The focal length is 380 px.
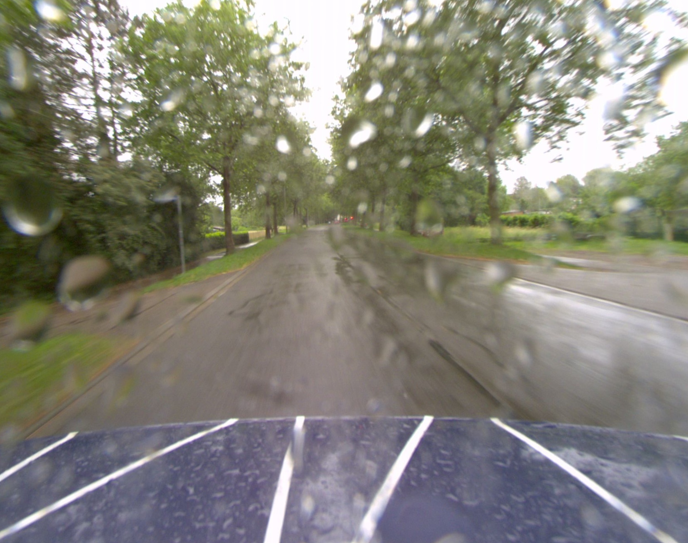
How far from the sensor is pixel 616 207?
133ft

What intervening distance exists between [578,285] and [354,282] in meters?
5.15

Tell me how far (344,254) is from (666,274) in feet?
38.5

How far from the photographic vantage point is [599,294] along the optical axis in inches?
328

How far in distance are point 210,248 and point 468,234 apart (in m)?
27.4

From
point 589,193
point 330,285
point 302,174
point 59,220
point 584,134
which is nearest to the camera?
point 330,285

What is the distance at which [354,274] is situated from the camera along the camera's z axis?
39.0 ft

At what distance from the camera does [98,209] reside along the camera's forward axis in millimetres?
15167

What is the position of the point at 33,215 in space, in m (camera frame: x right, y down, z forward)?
(-11.02, -1.95, 12.07)

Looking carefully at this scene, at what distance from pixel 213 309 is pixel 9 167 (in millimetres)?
10549

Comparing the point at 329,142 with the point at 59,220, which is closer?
the point at 59,220

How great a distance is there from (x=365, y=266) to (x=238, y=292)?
5.68m

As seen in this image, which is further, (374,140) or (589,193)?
(589,193)

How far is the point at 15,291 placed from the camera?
12407mm

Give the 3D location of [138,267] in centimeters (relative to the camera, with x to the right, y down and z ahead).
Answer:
(-1291, -25, 2238)

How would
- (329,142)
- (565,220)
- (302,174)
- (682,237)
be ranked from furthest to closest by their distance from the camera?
(329,142) > (565,220) > (302,174) > (682,237)

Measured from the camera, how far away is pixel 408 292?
29.3 ft

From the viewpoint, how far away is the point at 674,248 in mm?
24145

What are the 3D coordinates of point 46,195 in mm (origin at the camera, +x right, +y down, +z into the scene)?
(-10522, -2652, 12017)

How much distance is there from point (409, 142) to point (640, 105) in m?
12.5

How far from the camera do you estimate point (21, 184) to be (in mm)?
11445

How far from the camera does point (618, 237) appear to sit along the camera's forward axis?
30.7 meters

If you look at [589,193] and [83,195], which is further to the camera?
[589,193]
